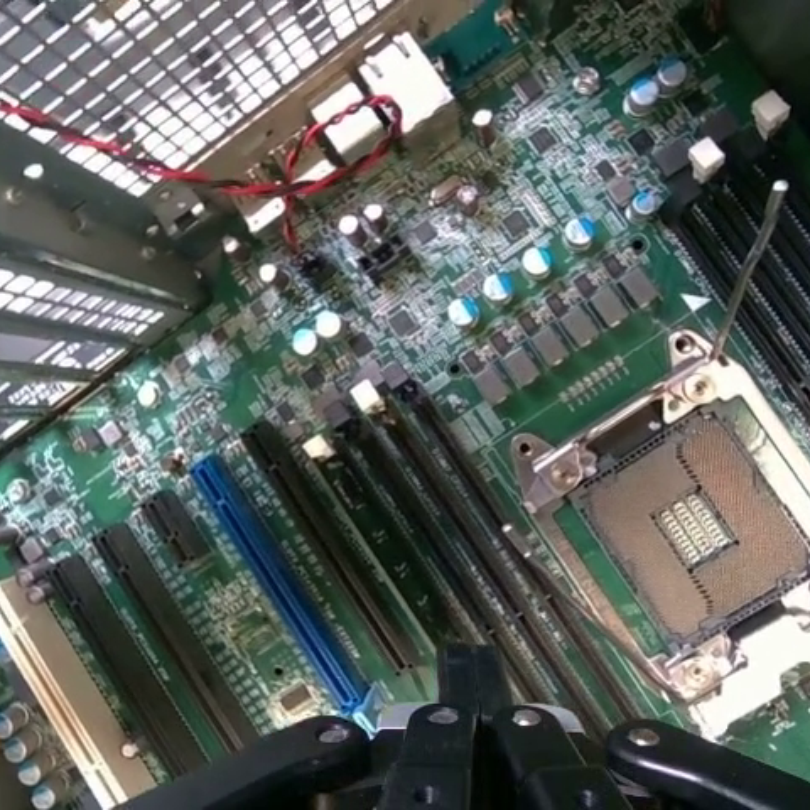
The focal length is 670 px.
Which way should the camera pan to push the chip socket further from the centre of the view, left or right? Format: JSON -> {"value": "left"}
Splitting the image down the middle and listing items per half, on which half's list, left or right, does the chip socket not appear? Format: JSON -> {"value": "left"}
